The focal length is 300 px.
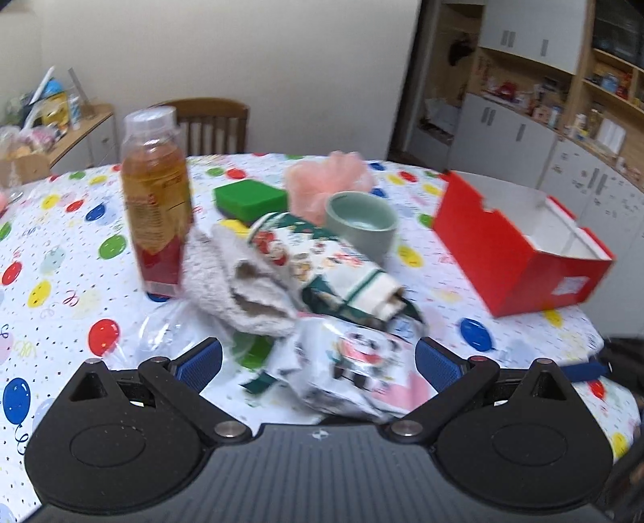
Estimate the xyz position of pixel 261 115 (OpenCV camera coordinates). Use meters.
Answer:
(-0.243, -0.643, 1.142)

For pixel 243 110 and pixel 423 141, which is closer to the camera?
pixel 243 110

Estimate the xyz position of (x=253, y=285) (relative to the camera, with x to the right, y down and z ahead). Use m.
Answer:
(-0.052, 0.013, 0.235)

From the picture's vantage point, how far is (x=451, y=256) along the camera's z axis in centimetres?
42.7

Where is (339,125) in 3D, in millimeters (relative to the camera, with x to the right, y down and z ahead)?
(92, -655, 1280)

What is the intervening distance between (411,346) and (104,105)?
1.320 metres

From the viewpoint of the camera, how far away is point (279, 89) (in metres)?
1.088

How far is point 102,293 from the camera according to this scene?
0.910ft

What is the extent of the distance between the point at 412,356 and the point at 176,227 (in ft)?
0.764

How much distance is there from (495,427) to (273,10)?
1324 millimetres

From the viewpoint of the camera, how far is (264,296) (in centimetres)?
22.8

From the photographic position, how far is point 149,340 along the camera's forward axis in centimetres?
24.9

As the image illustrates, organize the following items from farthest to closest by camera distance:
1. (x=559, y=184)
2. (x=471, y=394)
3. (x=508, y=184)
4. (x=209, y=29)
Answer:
(x=559, y=184) > (x=209, y=29) > (x=508, y=184) > (x=471, y=394)

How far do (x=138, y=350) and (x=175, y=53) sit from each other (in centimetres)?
115.1

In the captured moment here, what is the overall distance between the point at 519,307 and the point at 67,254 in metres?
0.618

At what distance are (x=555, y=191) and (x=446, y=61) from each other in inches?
74.15

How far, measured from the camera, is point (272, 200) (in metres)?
0.376

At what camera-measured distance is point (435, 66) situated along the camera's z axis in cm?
244.5

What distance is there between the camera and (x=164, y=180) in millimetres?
217

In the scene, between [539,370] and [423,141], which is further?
[423,141]

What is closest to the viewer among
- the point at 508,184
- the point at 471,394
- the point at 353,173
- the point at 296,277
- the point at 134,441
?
the point at 134,441

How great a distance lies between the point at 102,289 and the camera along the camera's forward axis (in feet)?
0.924

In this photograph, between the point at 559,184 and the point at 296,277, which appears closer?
the point at 296,277
